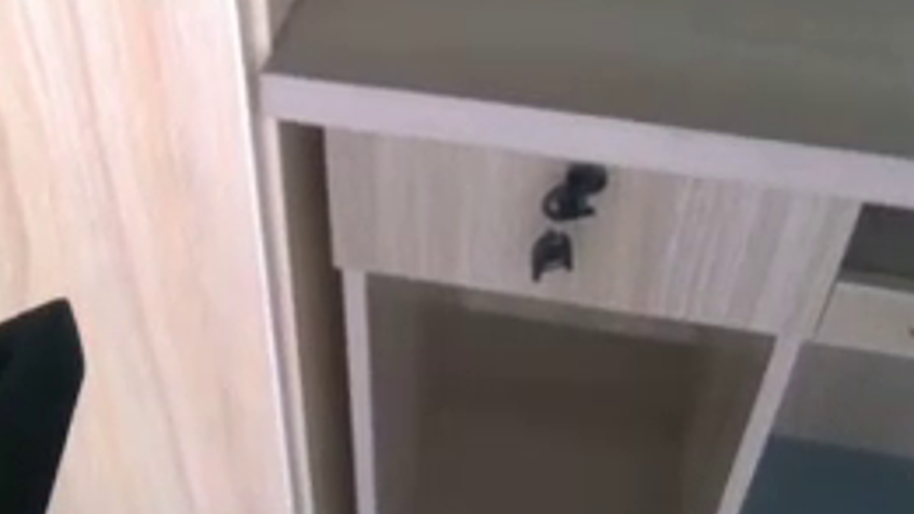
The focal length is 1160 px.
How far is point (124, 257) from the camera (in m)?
0.717
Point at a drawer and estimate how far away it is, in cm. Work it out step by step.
Position in the image: (695, 250)
Edges: (331, 198), (802, 266)
Size in pixels = √((802 − 331)² + (266 − 198)²) = 476 px
True size ≈ 26.9 cm
Distance from the camera = focal length × true size ÷ size in pixels = 1160 × 26.9 ÷ 476 = 65.6 cm
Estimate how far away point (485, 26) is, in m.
0.634
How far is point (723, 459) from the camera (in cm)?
84.5
